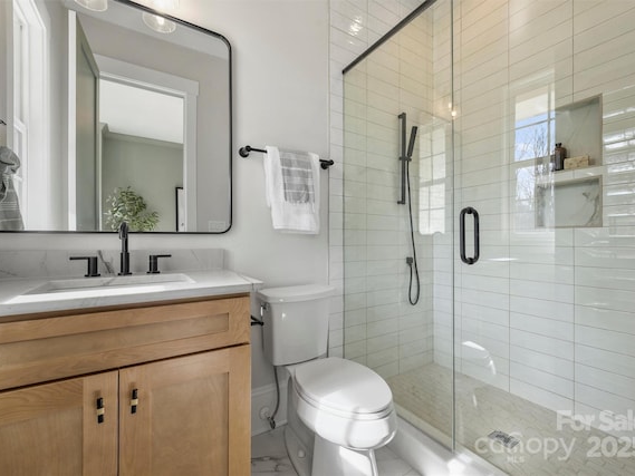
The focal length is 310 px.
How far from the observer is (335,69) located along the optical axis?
1.92m

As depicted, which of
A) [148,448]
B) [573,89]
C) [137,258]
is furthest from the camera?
[573,89]

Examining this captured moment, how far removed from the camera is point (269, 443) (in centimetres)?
153

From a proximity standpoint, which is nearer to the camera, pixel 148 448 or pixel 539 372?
pixel 148 448

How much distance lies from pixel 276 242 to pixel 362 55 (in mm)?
1275

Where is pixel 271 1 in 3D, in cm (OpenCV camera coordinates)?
(-25, -129, 168)

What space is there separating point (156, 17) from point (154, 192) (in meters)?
0.80

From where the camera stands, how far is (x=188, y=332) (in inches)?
37.1

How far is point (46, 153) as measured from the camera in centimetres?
119

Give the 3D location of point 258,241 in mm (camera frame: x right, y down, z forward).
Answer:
(-313, 18, 1624)

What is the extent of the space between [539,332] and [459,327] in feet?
1.35

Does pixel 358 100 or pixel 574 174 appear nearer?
pixel 574 174

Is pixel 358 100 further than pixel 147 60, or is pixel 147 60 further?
pixel 358 100

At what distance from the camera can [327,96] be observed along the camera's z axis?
1.88 metres

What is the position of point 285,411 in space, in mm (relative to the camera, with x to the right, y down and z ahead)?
(-177, 954, 1685)

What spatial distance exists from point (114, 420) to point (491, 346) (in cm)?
175

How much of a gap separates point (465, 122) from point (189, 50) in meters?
1.53

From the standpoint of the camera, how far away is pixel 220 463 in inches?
39.1

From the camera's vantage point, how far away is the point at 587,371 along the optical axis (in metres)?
1.54

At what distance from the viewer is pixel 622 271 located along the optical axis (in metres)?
1.42

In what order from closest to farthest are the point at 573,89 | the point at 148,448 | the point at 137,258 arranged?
the point at 148,448 → the point at 137,258 → the point at 573,89

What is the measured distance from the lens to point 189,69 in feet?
4.82

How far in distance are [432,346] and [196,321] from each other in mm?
1568
